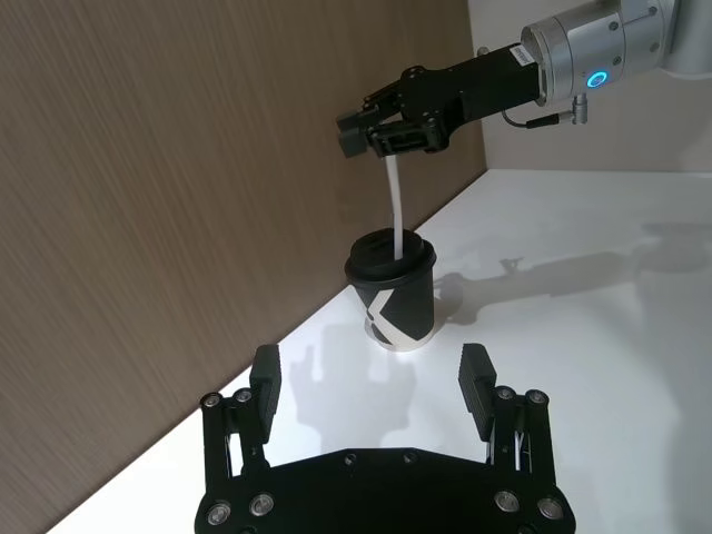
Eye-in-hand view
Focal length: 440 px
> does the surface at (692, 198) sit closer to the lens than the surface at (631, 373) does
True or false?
False
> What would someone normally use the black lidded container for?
Holding a drink, such as coffee
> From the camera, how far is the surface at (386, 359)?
452 millimeters
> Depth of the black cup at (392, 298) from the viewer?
411 millimeters
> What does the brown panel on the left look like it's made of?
It looks like wood or a wood-grain laminate.
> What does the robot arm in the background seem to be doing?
Putting a straw into a cup
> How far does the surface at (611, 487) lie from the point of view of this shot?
292 millimeters
